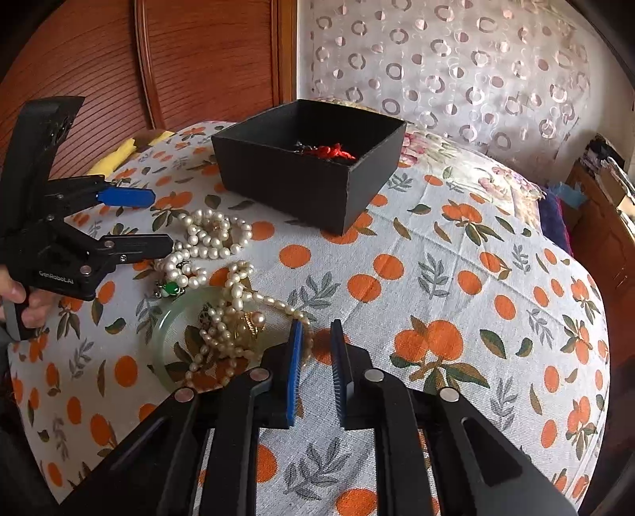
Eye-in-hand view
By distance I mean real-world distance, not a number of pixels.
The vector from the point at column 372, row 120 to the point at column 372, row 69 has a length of 76.4 inches.
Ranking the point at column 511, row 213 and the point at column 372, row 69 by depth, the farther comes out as the point at column 372, row 69.
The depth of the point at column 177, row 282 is 5.4 inches.
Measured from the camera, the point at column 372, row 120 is 8.1 inches away.
